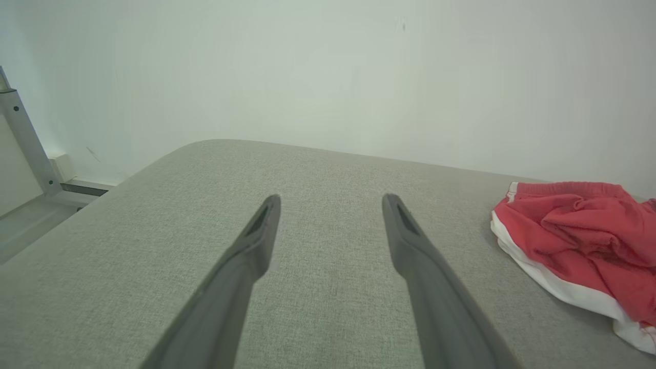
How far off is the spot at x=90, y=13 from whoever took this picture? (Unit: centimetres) About 55.8 cm.
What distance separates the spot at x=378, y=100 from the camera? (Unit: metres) Approximately 0.605 m.
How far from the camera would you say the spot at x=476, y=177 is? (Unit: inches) Close to 17.6 in.
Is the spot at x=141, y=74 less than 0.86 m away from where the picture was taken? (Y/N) Y
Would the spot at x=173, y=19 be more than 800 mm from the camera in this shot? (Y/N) N
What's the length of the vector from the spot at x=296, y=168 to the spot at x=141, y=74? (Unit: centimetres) About 55.4 cm, straight-line.
